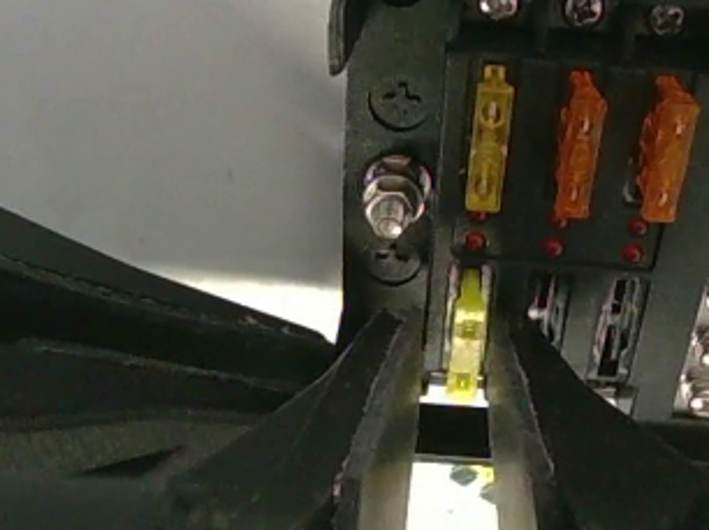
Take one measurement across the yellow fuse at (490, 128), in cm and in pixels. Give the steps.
True size: about 2.2 cm
Opposite edges: (481, 212), (497, 65)
Apparent size = sqrt((497 - 481)^2 + (212 - 65)^2) = 148 px
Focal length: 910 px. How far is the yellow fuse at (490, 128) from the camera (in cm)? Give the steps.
Distance from the camera = focal length * true size / apparent size = 910 * 2.2 / 148 = 13.5 cm
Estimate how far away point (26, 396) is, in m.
0.10
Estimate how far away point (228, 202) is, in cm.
16.9
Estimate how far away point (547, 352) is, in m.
0.12
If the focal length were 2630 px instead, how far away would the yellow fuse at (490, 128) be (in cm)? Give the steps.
Distance from the camera = focal length * true size / apparent size = 2630 * 2.2 / 148 = 39.1 cm
